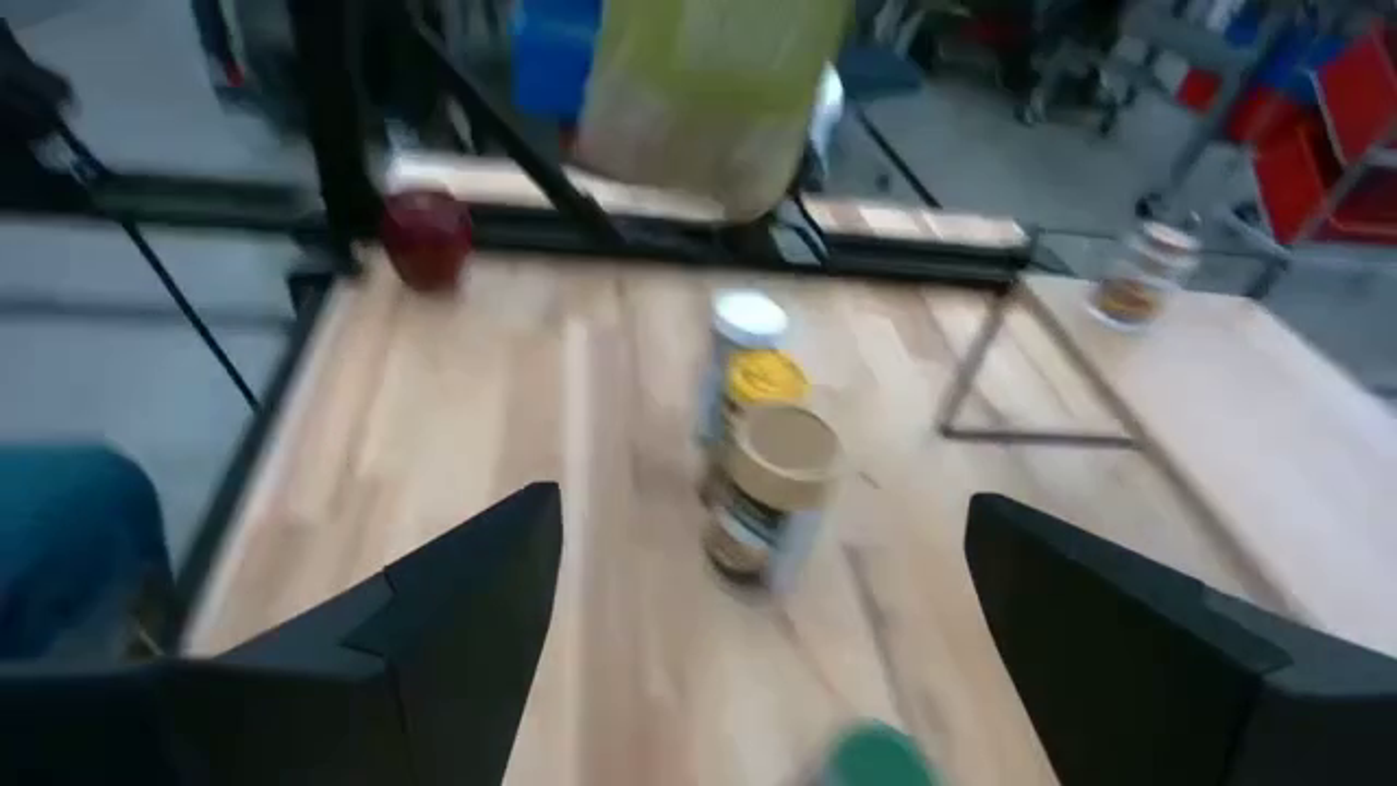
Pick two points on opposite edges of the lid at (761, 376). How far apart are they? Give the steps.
Actual span ~ 4.6 cm
Opposite edges: (727, 379), (803, 373)
Apparent span = sqrt((803 - 727)**2 + (379 - 373)**2) = 76 px
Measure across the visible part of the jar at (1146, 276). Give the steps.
Actual span ~ 3.7 cm
Opposite edges: (1116, 259), (1173, 291)
Apparent span = sqrt((1173 - 1116)**2 + (291 - 259)**2) = 65 px
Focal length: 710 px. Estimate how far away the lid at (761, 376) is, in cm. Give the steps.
Depth = focal length * actual span / apparent span = 710 * 4.6 / 76 = 43.0 cm
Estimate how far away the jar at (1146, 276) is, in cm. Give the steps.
Depth = focal length * actual span / apparent span = 710 * 3.7 / 65 = 40.4 cm
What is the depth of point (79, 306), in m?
1.577
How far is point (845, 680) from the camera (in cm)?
39.4
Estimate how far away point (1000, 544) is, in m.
0.096
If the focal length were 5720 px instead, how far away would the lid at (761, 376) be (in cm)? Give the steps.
Depth = focal length * actual span / apparent span = 5720 * 4.6 / 76 = 346.2 cm
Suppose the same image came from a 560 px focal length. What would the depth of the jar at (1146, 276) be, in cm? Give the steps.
Depth = focal length * actual span / apparent span = 560 * 3.7 / 65 = 31.9 cm
